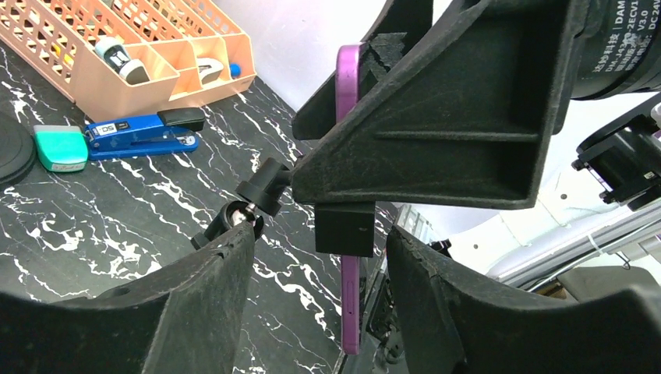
[request] Would a gripper starting at the right edge of the image have more or less risk of hitting the blue stapler than one at the left edge?
[reply] Less.
[request] If the image were rotated 180 degrees, which side of the teal eraser would the pink-edged phone be on, right or left?
[reply] Left.
[request] Making a two-panel strip of the pink-edged phone and the teal eraser arranged as they are in the photo, which panel goes on the left, the pink-edged phone or the teal eraser?
[reply] The teal eraser.
[request] For the longest reach from an image edge to the blue stapler, should the arm enter from the left or right edge?
[reply] Right.
